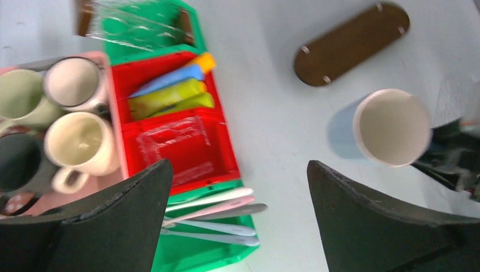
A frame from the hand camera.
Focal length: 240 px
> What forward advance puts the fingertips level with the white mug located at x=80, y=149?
18.7 centimetres
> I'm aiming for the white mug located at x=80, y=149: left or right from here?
Left
